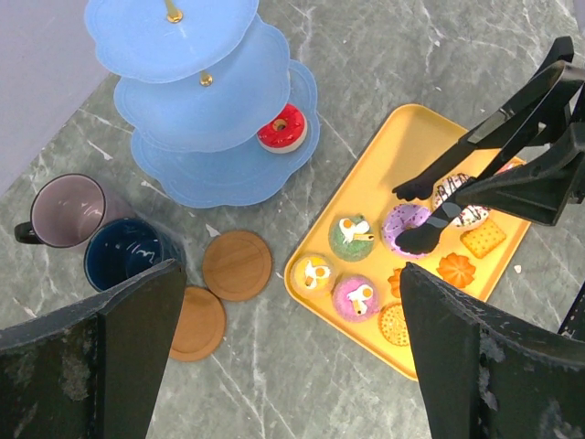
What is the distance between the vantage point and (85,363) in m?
0.085

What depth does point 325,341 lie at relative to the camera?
473 millimetres

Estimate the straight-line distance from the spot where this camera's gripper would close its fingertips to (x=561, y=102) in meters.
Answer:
0.280

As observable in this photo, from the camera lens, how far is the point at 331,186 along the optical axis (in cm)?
52.4

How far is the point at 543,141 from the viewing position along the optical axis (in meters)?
0.329

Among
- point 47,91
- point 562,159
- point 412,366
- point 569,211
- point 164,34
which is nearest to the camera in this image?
point 562,159

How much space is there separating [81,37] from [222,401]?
0.514 m

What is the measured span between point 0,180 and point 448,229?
24.08 inches

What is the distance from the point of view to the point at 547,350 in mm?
67

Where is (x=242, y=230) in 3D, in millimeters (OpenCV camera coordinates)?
(-64, 15, 513)

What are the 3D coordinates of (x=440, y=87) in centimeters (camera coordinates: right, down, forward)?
(20.7, -18.5, 54.6)

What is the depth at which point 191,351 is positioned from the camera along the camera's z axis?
0.480 metres

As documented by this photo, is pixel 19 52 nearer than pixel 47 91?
Yes

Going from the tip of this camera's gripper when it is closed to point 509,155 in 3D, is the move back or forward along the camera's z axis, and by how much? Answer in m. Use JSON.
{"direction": "forward", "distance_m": 0.170}

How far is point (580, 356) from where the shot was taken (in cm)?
6.3

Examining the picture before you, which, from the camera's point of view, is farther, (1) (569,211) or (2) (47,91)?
(2) (47,91)

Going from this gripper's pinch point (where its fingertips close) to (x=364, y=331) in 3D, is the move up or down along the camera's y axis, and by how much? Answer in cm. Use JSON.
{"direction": "down", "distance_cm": 11.6}

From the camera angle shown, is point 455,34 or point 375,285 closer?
point 375,285

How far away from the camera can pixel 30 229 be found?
466 millimetres

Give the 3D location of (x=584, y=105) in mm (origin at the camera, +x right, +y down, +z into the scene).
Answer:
(203, -79, 265)

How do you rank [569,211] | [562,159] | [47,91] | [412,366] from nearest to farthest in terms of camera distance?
[562,159] < [412,366] < [569,211] < [47,91]

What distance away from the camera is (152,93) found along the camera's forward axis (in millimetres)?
458

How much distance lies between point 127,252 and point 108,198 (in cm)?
7.6

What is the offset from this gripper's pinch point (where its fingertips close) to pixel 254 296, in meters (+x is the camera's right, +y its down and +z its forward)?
(-0.046, 0.078, 0.347)

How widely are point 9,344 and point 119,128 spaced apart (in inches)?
22.26

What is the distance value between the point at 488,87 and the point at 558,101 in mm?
269

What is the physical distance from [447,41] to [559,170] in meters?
0.374
